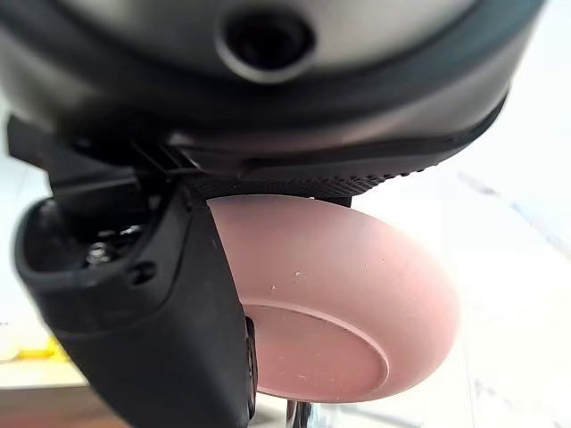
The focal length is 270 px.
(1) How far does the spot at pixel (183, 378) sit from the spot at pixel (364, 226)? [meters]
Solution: Roughly 0.078 meters in a straight line.
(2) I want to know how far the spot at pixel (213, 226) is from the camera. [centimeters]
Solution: Somewhere near 7.0 centimeters.
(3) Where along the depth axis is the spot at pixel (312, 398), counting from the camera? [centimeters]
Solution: 17.7 centimeters or so.
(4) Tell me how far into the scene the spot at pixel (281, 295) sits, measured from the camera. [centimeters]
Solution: I'd estimate 10.5 centimeters.
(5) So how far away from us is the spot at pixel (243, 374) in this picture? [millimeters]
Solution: I'd say 79 millimeters.
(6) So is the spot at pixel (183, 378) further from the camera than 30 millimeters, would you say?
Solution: yes
